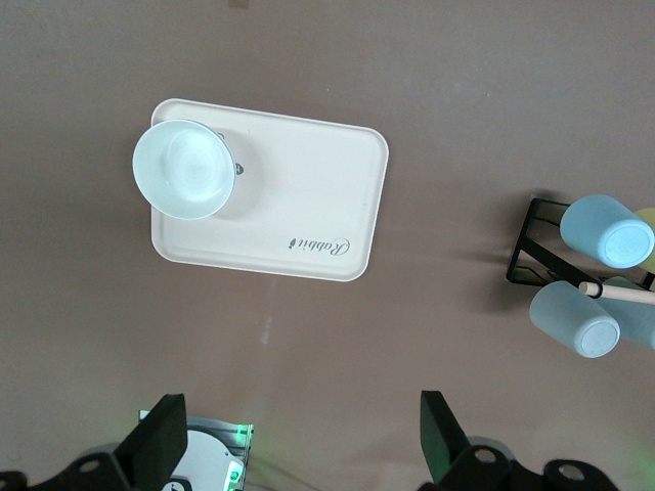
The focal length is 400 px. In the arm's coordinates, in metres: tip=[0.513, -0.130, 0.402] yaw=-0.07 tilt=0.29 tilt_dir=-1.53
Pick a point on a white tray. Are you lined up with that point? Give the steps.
White tray: at (299, 215)
Where the gripper would land: (312, 186)
Error right in the picture ~ -0.019 m
Error up in the picture ~ -0.040 m
Picture right, in the arm's axes = (cos(yaw), sin(yaw)) = (cos(-0.07), sin(-0.07)) = (0.998, -0.070)
Picture up, in the arm's axes = (-sin(yaw), cos(yaw)) = (0.070, 0.998)
Move = error right * picture right + error up * picture up = -0.019 * (0.998, -0.070) + (-0.040) * (0.070, 0.998) = (-0.022, -0.039) m
Goal = tip + move = (0.513, -0.130) + (-0.022, -0.039) = (0.491, -0.169) m
Distance to move = sqrt((-0.022)**2 + (-0.039)**2) = 0.045 m
Lined up (within 0.02 m)? 0.045 >= 0.02, so no
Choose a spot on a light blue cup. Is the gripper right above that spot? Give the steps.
Light blue cup: at (599, 227)
Where the gripper would land: (312, 186)
Error right in the picture ~ 0.319 m
Error up in the picture ~ -0.024 m
Picture right, in the arm's axes = (cos(yaw), sin(yaw)) = (cos(-0.07), sin(-0.07)) = (0.998, -0.070)
Picture up, in the arm's axes = (-sin(yaw), cos(yaw)) = (0.070, 0.998)
Move = error right * picture right + error up * picture up = 0.319 * (0.998, -0.070) + (-0.024) * (0.070, 0.998) = (0.317, -0.046) m
Goal = tip + move = (0.513, -0.130) + (0.317, -0.046) = (0.830, -0.176) m
Distance to move = sqrt(0.317**2 + (-0.046)**2) = 0.320 m
Lined up (within 0.02 m)? 0.320 >= 0.02, so no
